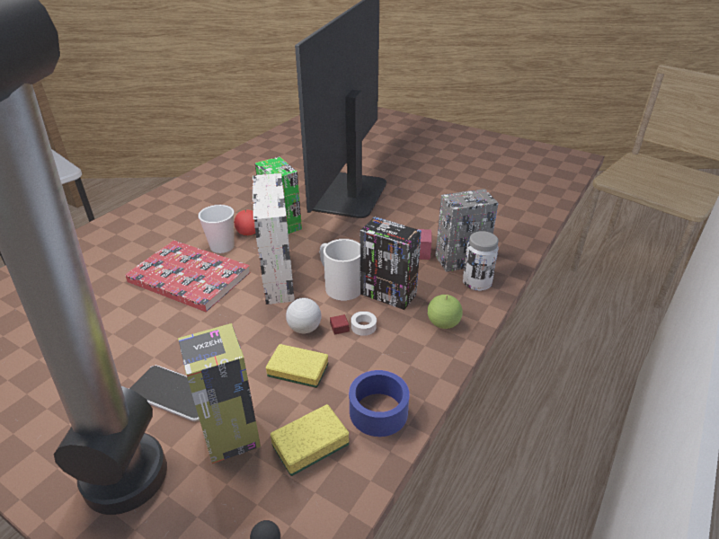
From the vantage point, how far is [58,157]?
2.450m

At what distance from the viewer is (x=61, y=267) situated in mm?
530

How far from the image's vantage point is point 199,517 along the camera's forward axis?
0.740 metres

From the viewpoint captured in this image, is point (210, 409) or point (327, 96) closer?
point (210, 409)

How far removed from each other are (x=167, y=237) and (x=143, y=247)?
0.203 feet

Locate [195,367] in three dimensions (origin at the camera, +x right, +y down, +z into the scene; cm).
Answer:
(-21.3, 12.8, 69.7)

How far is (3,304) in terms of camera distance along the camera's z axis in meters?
1.105

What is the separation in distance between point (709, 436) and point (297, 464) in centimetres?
55.0

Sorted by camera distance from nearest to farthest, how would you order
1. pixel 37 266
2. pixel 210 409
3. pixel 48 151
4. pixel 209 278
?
pixel 48 151 < pixel 37 266 < pixel 210 409 < pixel 209 278

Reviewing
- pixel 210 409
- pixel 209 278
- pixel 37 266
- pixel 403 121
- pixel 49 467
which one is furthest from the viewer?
pixel 403 121

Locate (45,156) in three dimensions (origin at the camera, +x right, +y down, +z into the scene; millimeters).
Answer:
(-279, -100, 477)

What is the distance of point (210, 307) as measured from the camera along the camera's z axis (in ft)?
3.583

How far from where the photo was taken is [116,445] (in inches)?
26.94

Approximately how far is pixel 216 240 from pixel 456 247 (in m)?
0.537

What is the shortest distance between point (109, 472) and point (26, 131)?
451mm

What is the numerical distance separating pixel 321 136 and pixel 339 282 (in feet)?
1.077

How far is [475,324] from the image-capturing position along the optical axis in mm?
1050

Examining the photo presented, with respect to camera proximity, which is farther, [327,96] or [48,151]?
[327,96]

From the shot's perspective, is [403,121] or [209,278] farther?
[403,121]

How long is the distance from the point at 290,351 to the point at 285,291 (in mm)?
166

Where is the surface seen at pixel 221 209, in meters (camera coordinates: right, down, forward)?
(-0.321, -0.139, 1.250)

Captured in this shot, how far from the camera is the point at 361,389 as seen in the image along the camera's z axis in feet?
2.914

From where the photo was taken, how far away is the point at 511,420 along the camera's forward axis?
1834 mm
